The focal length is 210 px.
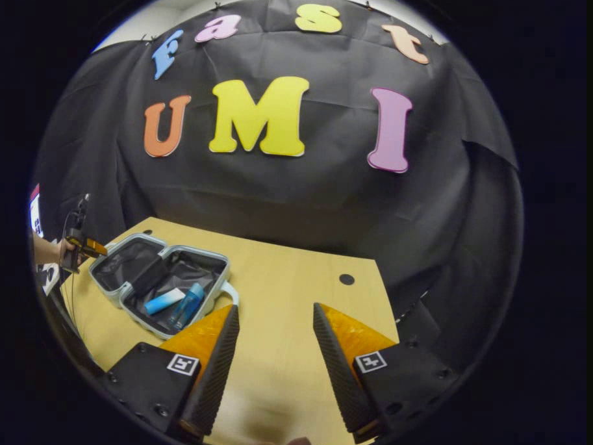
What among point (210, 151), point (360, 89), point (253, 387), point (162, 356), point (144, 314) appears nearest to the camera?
point (162, 356)

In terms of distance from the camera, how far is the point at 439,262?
31.09 inches

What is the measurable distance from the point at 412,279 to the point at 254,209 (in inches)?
30.42

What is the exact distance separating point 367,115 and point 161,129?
80.7cm

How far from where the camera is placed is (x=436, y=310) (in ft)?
2.59

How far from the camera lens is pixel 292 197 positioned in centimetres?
75.1

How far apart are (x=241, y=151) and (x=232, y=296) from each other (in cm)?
55.1

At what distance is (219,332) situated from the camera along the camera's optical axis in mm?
101

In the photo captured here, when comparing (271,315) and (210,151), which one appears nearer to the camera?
(271,315)

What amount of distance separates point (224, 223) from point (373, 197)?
1.940 feet

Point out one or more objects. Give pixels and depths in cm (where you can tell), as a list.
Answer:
- suitcase (123, 271)
- white-and-blue tube (163, 301): 40.6 cm
- table (301, 290): 59.1 cm

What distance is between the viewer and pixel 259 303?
1.676 feet

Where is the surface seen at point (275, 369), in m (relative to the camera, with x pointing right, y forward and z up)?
(-0.032, 0.331, -0.332)

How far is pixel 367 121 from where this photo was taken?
591 millimetres

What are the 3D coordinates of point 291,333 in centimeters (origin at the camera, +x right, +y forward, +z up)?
(-0.3, 43.1, -28.8)

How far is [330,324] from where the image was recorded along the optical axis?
114mm

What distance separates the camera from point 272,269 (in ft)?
2.19
